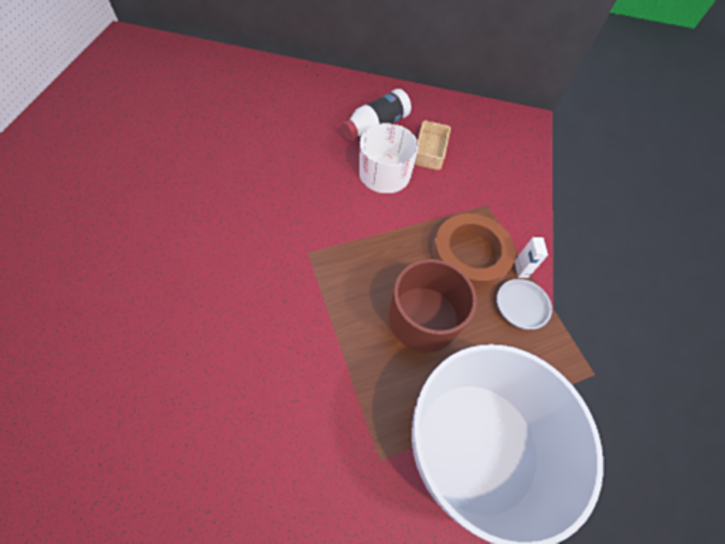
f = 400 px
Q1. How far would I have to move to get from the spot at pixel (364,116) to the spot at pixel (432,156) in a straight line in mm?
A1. 129 mm

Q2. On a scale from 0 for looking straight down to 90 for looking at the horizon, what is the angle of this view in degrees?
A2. 30 degrees

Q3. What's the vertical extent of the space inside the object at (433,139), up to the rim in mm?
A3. 23 mm

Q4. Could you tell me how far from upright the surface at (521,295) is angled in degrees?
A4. 89 degrees

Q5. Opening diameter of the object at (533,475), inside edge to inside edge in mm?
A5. 169 mm

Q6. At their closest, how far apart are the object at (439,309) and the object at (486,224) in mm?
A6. 24 mm

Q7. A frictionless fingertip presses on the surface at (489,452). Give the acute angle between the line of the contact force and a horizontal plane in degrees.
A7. 90 degrees

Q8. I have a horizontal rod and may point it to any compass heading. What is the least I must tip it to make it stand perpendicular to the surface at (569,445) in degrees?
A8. 10 degrees

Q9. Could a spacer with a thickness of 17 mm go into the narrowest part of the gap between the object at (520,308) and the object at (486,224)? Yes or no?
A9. no

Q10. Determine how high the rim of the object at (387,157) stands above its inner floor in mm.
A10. 60 mm

